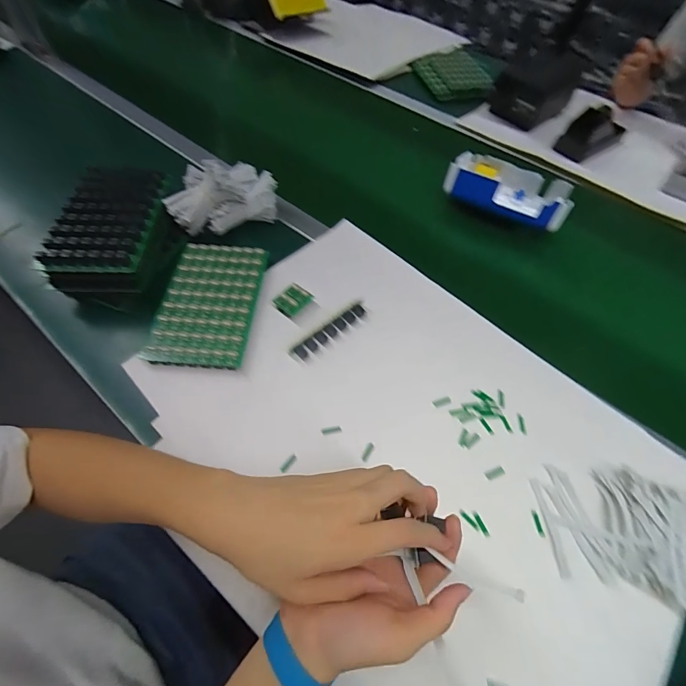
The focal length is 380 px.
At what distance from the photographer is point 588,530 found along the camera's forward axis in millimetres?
369

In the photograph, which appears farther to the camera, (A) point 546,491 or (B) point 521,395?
(B) point 521,395

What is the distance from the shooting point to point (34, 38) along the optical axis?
85.3 cm

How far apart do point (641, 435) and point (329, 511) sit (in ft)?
1.191

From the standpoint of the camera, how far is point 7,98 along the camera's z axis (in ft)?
3.392

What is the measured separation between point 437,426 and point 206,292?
334 millimetres

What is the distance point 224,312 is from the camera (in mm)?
480

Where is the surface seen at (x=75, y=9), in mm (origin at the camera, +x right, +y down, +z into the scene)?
(-731, -912, 1041)

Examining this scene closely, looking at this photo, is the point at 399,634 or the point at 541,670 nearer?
the point at 399,634

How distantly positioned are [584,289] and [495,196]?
7.83 inches

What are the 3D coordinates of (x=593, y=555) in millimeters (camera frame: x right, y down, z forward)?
(237, 201, 360)

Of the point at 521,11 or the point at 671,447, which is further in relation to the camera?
the point at 521,11

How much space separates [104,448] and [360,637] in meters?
0.266

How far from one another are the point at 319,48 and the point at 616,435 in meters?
1.184

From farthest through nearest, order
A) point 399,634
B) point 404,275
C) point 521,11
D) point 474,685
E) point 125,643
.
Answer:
point 521,11
point 404,275
point 125,643
point 474,685
point 399,634

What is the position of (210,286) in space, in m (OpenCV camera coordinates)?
(-0.175, -0.074, 0.502)

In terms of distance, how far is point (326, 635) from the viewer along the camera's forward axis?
0.845ft

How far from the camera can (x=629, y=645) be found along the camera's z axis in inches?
12.74

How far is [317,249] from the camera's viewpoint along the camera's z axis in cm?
56.5

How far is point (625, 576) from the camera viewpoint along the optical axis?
349 millimetres

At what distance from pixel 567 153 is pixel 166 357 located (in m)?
0.801

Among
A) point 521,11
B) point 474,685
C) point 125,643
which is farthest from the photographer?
point 521,11

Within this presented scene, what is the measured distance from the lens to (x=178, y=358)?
445mm
